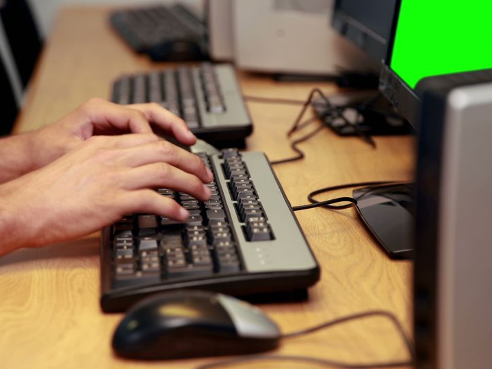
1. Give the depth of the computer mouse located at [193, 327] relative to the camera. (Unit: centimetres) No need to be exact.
Somewhere near 84 cm.
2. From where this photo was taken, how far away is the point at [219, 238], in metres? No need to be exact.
Somewhere near 0.95 m.
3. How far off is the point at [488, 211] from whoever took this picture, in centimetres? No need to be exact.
Roughly 75 cm from the viewpoint.
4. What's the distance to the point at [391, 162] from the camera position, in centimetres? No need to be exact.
Somewhere near 122 cm.
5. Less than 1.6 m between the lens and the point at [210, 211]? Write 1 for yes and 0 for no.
1
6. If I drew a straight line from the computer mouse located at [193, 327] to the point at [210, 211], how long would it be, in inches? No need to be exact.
About 7 in.
